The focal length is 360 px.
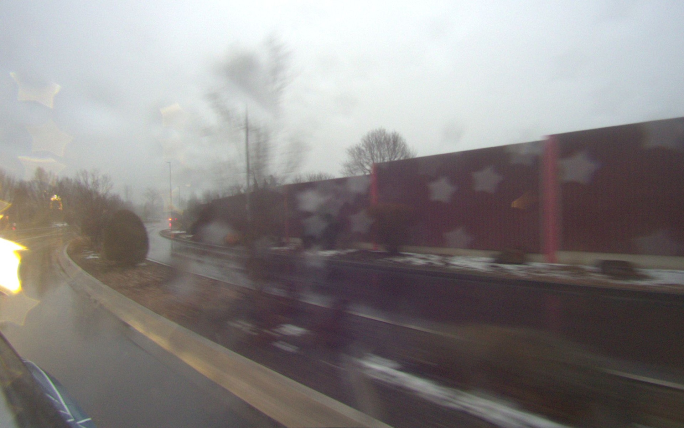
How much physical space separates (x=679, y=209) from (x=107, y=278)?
12956mm

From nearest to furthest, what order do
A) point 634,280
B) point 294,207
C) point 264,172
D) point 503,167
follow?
point 264,172, point 294,207, point 634,280, point 503,167

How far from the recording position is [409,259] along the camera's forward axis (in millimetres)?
10475

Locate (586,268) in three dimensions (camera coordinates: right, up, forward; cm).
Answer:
(553, -118, 786)

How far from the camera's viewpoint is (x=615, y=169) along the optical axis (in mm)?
8504

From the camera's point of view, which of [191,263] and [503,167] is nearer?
[503,167]

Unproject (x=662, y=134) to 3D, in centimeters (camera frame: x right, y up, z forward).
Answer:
(727, 169, 794)

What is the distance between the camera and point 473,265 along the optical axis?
30.4ft

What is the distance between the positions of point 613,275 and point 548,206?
9.25 feet

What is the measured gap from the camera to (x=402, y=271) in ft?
31.2

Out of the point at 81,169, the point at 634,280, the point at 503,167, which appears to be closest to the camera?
the point at 634,280

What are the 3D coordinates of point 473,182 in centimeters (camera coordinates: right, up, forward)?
(420, 89, 1088)

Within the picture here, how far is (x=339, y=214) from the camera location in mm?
15021

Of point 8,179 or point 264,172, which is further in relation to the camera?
point 8,179

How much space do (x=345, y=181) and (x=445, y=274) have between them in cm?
697

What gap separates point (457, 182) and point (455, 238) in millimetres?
1744

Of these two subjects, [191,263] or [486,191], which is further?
[191,263]

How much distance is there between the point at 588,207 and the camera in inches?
348

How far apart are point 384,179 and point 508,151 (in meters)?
4.35

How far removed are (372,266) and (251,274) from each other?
8078 mm

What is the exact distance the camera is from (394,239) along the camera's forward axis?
11358 millimetres

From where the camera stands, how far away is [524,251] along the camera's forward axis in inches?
379

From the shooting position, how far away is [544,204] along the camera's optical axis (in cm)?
955
